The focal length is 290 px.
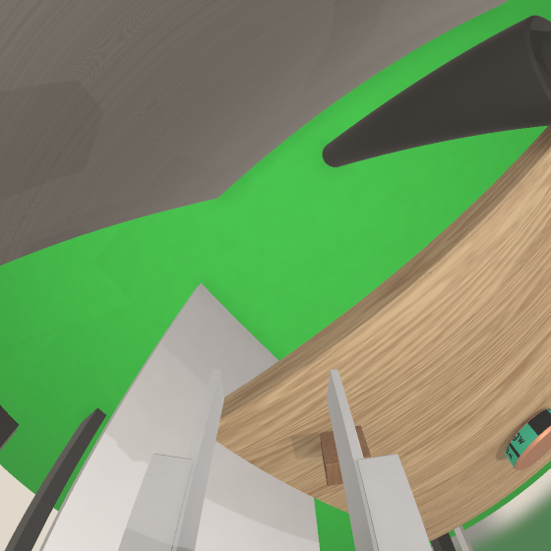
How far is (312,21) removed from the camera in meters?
0.18

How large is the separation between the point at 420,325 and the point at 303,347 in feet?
0.27

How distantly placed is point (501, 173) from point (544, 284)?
116.0cm

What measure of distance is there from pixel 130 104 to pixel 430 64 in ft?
3.93

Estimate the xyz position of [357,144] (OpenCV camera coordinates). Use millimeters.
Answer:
(171, -273, 533)

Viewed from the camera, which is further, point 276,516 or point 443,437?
point 276,516

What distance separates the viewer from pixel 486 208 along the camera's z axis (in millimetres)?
153

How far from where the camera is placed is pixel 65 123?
0.10 meters

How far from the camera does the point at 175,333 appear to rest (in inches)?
28.00

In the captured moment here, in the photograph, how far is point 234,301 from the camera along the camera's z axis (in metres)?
1.07

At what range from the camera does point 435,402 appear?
7.52 inches

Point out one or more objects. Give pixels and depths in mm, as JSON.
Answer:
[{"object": "can", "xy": [530, 441], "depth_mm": 191}]

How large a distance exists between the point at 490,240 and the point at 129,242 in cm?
110.7

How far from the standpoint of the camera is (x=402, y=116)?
0.31 metres

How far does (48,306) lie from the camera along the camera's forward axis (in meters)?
1.08

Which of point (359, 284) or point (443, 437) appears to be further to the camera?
point (359, 284)

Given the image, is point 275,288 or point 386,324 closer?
point 386,324

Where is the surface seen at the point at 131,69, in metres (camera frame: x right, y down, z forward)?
(-0.074, -0.105, 0.106)
